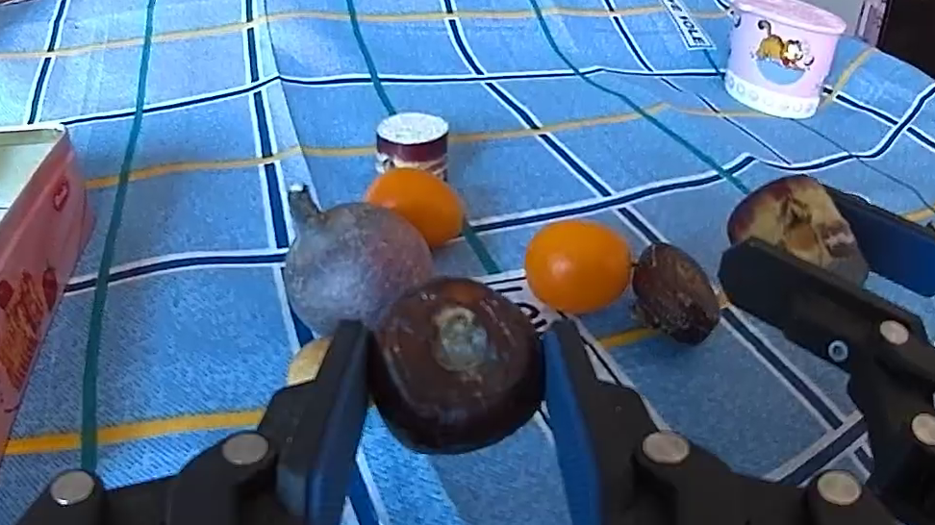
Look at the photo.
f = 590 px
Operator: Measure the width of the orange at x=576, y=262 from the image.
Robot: Roughly 0.039 meters.
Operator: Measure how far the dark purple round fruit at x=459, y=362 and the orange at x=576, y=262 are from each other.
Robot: Roughly 0.102 meters.
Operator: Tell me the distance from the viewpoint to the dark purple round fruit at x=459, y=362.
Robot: Roughly 0.109 meters.
